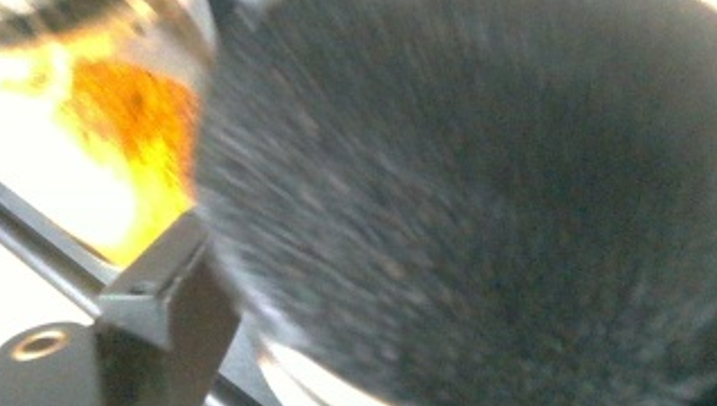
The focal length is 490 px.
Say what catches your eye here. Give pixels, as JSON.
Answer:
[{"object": "blurred dark jar", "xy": [526, 199]}, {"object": "orange jar", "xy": [122, 122]}]

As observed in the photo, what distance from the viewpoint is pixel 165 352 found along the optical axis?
8.2 centimetres

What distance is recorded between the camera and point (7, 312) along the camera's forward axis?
16.6 centimetres

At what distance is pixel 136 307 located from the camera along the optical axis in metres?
0.08

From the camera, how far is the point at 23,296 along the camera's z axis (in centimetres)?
16.8
